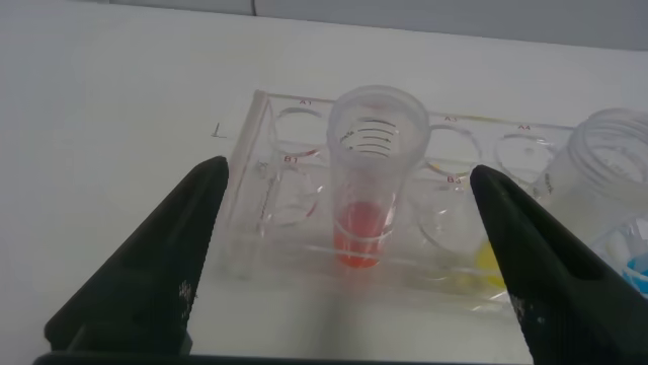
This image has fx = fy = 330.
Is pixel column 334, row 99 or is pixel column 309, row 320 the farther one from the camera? Pixel column 334, row 99 sits farther back.
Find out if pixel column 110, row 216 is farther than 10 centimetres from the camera yes
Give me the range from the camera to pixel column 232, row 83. It's roughly 27.4 centimetres from the lens.
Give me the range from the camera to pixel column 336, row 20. About 31.4 centimetres from the camera.
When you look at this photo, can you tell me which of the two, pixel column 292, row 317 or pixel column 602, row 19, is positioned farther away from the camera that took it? Pixel column 602, row 19 is deeper.
